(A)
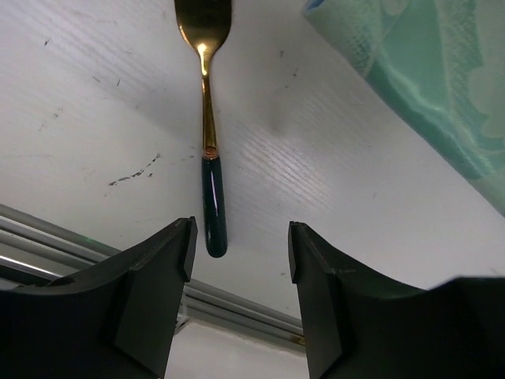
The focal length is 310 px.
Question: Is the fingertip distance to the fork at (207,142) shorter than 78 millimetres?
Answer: Yes.

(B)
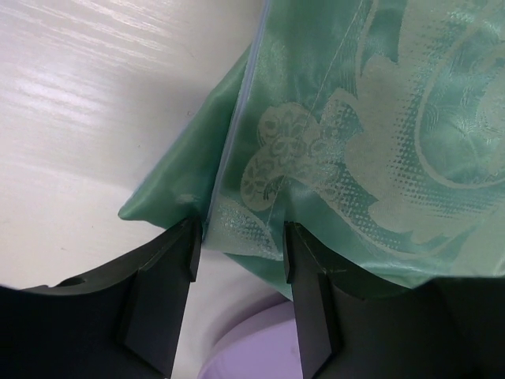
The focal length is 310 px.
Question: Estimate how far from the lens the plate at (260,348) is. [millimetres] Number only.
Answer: 231

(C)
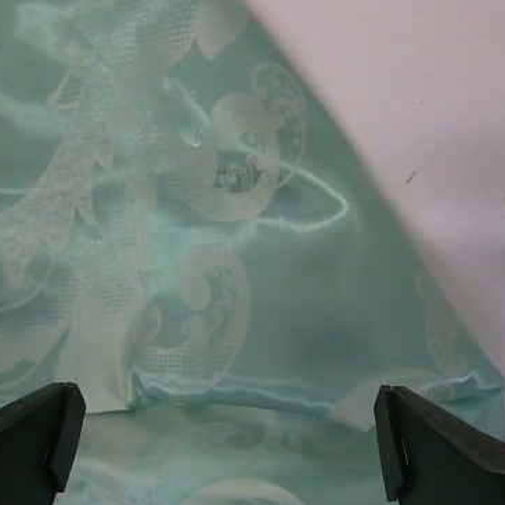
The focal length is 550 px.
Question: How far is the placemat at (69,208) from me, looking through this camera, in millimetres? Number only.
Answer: 278

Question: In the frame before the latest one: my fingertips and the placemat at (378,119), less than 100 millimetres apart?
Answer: Yes.

